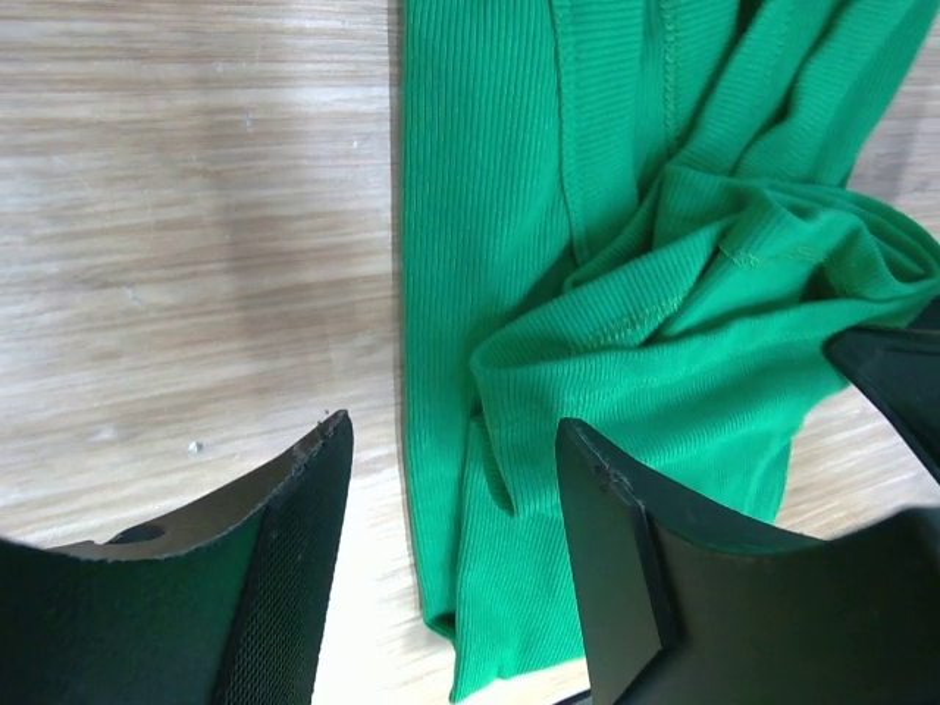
Question for the scene: gripper goes 3.3 cm ahead in its facing direction — is the green cloth @ 638,243 still beyond it?
Answer:
Yes.
lateral delta fingertips to the green cloth @ 638,243
Measure in cm. Positive means right.
Answer:
5.2
